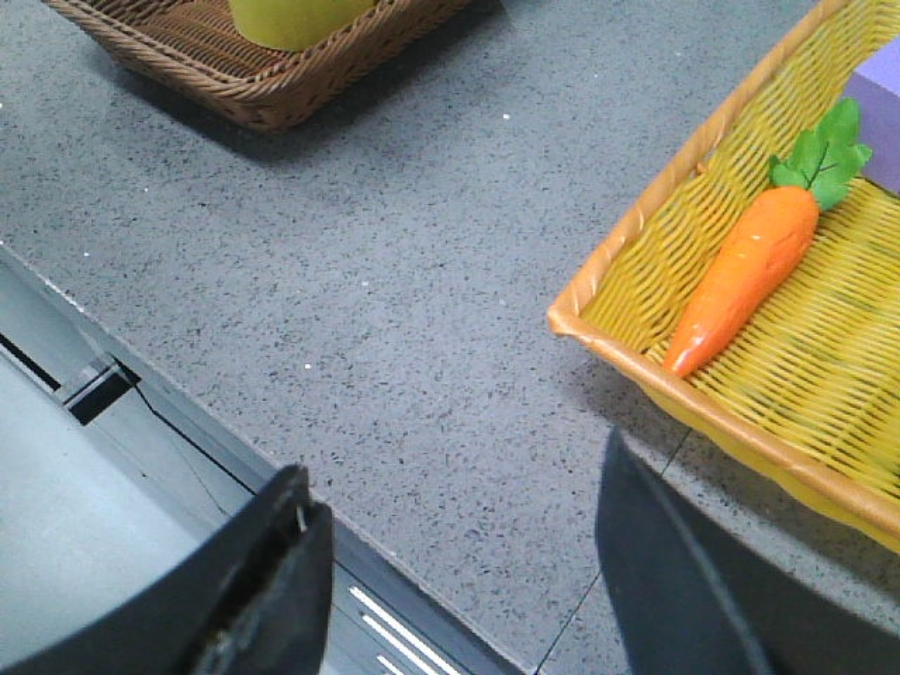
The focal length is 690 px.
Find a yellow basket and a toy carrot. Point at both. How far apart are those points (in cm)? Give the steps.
Yellow basket: pixel (798, 400), depth ≈ 34.3 cm
Toy carrot: pixel (769, 238), depth ≈ 36.3 cm
Difference in the image plane ≈ 8.2 cm
Depth difference = 36.3 − 34.3 = 2.0 cm
Distance = √(difference in the image plane² + depth difference²) = √(8.2² + 2.0²) = 8.4 cm
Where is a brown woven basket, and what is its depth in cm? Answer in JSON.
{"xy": [142, 42], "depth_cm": 43.8}
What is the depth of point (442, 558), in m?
0.30
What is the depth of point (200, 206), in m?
0.44
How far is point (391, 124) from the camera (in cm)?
48.9
